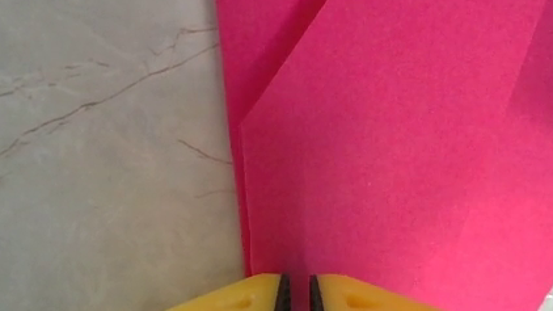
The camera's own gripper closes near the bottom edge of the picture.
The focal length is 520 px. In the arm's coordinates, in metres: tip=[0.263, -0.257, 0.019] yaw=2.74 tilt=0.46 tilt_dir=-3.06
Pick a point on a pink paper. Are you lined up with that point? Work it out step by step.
Pink paper: pixel (434, 117)
Spot straight below the gripper: (296, 296)
Offset right in the picture ≈ 0.027 m
Offset up in the picture ≈ 0.032 m
Picture right, in the arm's axes = (cos(yaw), sin(yaw)) = (cos(2.74), sin(2.74)) = (-0.920, 0.391)
Picture up, in the arm's axes = (-sin(yaw), cos(yaw)) = (-0.391, -0.920)
Move = offset right × picture right + offset up × picture up = 0.027 × (-0.920, 0.391) + 0.032 × (-0.391, -0.920) = (-0.037, -0.019) m
New position = tip + move = (0.263, -0.257) + (-0.037, -0.019) = (0.226, -0.276) m
Distance to move = √((-0.037)² + (-0.019)²) = 0.042 m
Lined up (within 0.02 m)? 0.042 ≥ 0.02, so no
